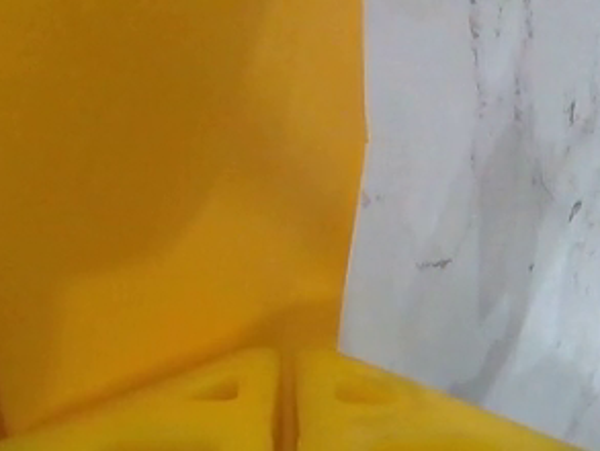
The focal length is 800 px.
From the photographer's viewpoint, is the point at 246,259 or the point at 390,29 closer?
the point at 246,259

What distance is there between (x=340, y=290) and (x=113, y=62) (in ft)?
0.161

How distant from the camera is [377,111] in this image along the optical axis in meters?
0.124

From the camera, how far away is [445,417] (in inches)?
2.99

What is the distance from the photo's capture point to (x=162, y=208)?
3.23 inches

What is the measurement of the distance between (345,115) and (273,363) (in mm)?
35

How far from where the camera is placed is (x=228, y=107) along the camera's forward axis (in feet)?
0.286

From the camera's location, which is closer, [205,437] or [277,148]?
[205,437]

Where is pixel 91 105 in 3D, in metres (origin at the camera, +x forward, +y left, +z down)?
(0.072, 0.019, -0.011)

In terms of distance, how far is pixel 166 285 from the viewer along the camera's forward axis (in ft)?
0.277

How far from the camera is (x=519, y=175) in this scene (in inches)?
7.80

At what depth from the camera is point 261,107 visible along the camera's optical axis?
3.60 inches

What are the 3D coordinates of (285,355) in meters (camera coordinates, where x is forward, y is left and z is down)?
(0.102, 0.002, 0.016)

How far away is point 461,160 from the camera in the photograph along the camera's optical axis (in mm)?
161

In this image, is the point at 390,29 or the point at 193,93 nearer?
the point at 193,93

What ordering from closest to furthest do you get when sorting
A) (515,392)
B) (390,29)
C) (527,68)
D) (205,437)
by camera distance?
(205,437) → (390,29) → (527,68) → (515,392)

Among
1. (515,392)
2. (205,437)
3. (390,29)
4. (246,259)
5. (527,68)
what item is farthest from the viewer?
(515,392)

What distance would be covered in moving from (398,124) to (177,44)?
0.196 feet

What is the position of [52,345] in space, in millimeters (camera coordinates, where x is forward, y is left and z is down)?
(74, 23, 11)

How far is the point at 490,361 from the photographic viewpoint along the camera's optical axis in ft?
0.692

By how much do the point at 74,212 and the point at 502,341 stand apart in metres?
0.167

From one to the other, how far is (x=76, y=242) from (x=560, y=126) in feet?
0.591
